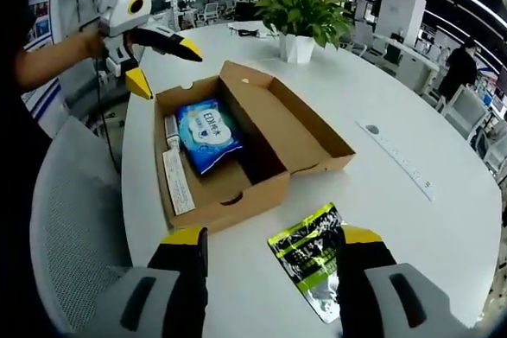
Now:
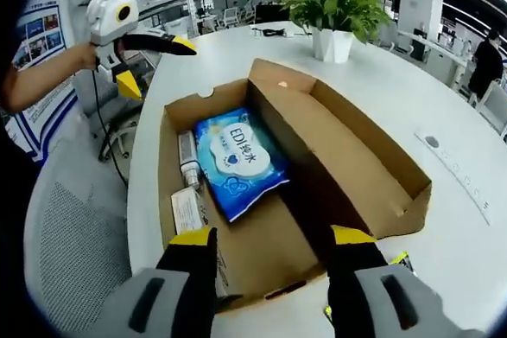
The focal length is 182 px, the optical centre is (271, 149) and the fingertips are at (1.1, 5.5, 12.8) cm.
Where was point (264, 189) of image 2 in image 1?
[224, 152]
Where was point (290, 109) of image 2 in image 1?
[246, 99]
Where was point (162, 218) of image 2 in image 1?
[157, 168]
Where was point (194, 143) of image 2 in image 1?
[177, 123]
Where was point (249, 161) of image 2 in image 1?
[216, 134]
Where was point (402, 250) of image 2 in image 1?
[327, 199]
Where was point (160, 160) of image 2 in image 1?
[154, 134]
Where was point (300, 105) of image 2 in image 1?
[255, 96]
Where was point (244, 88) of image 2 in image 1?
[215, 83]
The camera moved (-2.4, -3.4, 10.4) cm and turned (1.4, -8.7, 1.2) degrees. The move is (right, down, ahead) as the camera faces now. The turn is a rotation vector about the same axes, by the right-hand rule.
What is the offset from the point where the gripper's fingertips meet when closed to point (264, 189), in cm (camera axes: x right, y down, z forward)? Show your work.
Match in image 1: (224, 152)
Lens distortion: small
Without the rotation = (224, 152) rotated by (-1.4, 8.7, -1.2) degrees = (253, 157)
Disparity in y = 157 - 189 = -32 px
Pixels from centre = 157 - 149 = 8 px
Depth = (focal length * move down - pixels from centre * move ahead) / disparity = (182 * (-3.4) - 8 * 10.4) / (-32) = (-618.8 - 83.2) / (-32) = -702 / (-32) = 21.9 cm
Right of the camera ~ -0.8 cm
Down from the camera ~ 5.0 cm
From the fingertips = (right, down, depth) - fingertips = (-0.8, 5.0, 21.9) - (1.1, 5.5, 12.8) = (-1.9, -0.5, 9.1) cm
Would the fingertips close on that exact spot? no
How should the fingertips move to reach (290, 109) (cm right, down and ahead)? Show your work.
Match in image 1: (246, 99)
Lens distortion: too large to triangulate
Depth by eye ~ 24.7 cm
Right of the camera = (x - centre x) * depth / focal length = (290 - 271) * 24.7 / 182 = 2.6 cm
Down from the camera = (y - centre y) * depth / focal length = (109 - 149) * 24.7 / 182 = -5.4 cm
From the fingertips = (right, down, depth) - fingertips = (2.6, -5.4, 24.7) - (1.1, 5.5, 12.8) = (1.5, -10.9, 11.9) cm
Would the fingertips close on that exact spot? no
